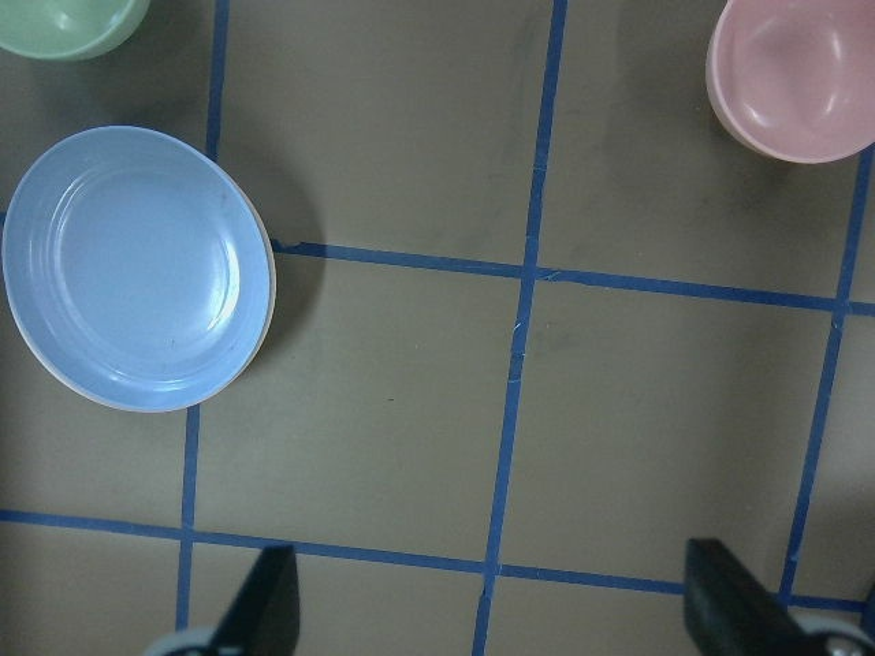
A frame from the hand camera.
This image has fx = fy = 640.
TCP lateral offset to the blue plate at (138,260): Left by 241 mm
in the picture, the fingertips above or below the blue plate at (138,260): Below
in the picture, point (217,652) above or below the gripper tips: Below
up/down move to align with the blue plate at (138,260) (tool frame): Up by 73 mm
